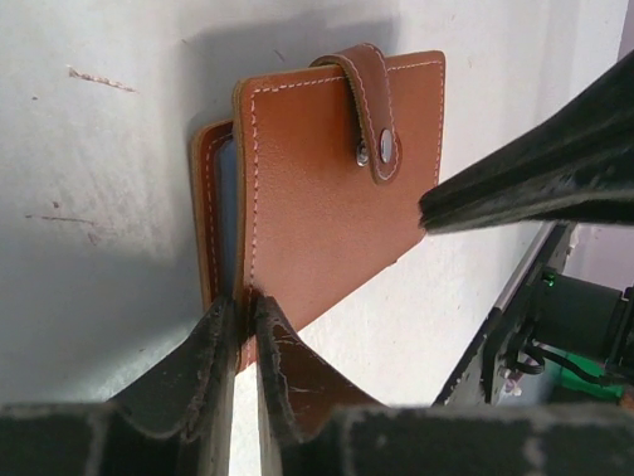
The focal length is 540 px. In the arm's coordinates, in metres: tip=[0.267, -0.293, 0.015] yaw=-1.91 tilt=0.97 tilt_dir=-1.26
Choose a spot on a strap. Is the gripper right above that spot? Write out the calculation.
Strap: pixel (362, 63)
Going straight down, the gripper lands at: (220, 296)
Error right in the picture ≈ 0.038 m
Error up in the picture ≈ 0.063 m
Picture right, in the arm's axes = (cos(yaw), sin(yaw)) = (cos(-1.91), sin(-1.91)) = (-0.333, -0.943)
Picture up, in the arm's axes = (-sin(yaw), cos(yaw)) = (0.943, -0.333)
Move = error right × picture right + error up × picture up = 0.038 × (-0.333, -0.943) + 0.063 × (0.943, -0.333) = (0.047, -0.057) m
Goal = tip + move = (0.267, -0.293) + (0.047, -0.057) = (0.314, -0.350) m
Distance to move = √(0.047² + (-0.057)²) = 0.074 m
Lined up (within 0.02 m)? 0.074 ≥ 0.02, so no
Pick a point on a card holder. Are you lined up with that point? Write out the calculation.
Card holder: pixel (315, 170)
Going straight down, the gripper lands at: (220, 296)
Error right in the picture ≈ 0.022 m
Error up in the picture ≈ 0.035 m
Picture right, in the arm's axes = (cos(yaw), sin(yaw)) = (cos(-1.91), sin(-1.91)) = (-0.333, -0.943)
Picture up, in the arm's axes = (-sin(yaw), cos(yaw)) = (0.943, -0.333)
Move = error right × picture right + error up × picture up = 0.022 × (-0.333, -0.943) + 0.035 × (0.943, -0.333) = (0.026, -0.032) m
Goal = tip + move = (0.267, -0.293) + (0.026, -0.032) = (0.293, -0.325) m
Distance to move = √(0.026² + (-0.032)²) = 0.041 m
Lined up (within 0.02 m)? 0.041 ≥ 0.02, so no
